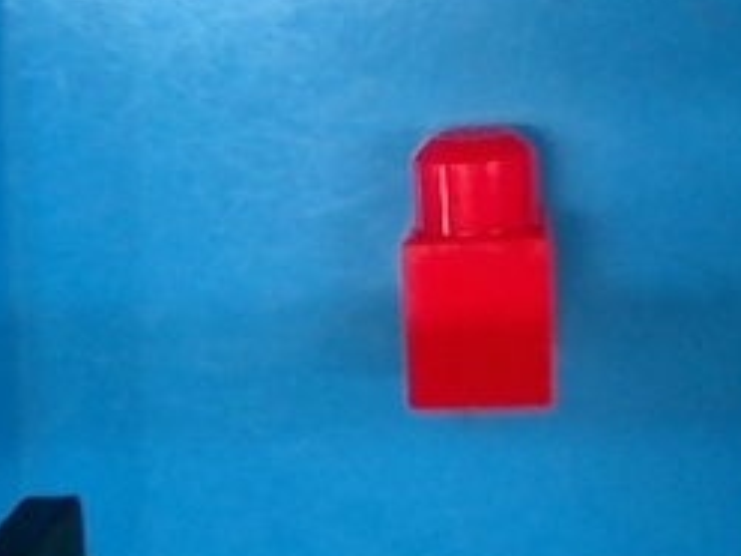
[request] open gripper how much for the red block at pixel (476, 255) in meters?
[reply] 0.031 m
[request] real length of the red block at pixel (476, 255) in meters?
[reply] 0.059 m
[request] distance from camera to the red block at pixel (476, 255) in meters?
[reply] 0.242 m
